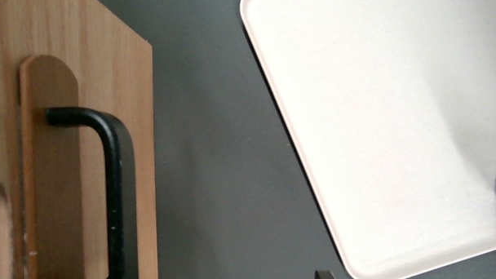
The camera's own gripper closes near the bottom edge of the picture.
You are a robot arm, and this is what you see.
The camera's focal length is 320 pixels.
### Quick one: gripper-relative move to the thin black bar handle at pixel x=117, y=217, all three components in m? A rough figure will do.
0.04 to the left; 0.04 up; 0.03 back

